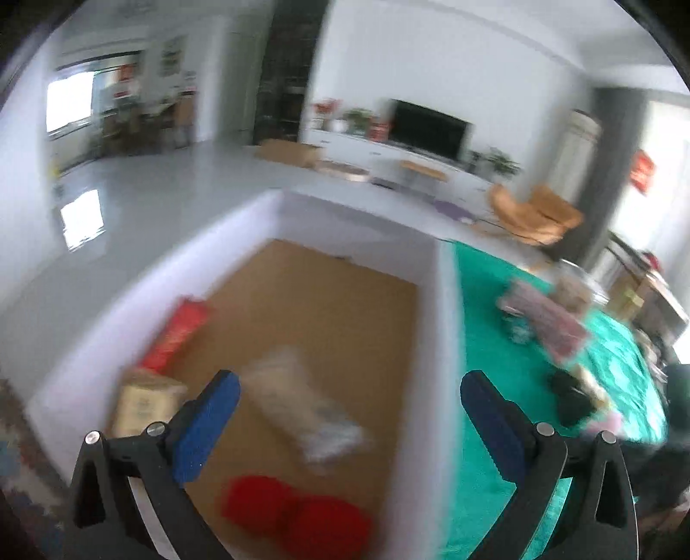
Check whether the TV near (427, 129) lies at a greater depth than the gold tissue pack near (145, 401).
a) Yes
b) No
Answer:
a) Yes
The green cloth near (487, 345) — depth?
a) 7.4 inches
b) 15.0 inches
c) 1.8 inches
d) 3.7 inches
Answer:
b) 15.0 inches
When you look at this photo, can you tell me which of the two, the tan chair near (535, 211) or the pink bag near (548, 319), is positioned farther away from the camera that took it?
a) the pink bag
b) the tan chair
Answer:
b) the tan chair
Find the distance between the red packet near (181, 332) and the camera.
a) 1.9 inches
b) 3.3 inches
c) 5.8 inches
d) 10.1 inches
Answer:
d) 10.1 inches
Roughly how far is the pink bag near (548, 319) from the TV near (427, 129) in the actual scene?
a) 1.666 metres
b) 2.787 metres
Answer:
b) 2.787 metres
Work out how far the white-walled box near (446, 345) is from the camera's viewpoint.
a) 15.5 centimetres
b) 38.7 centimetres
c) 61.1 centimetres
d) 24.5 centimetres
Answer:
d) 24.5 centimetres
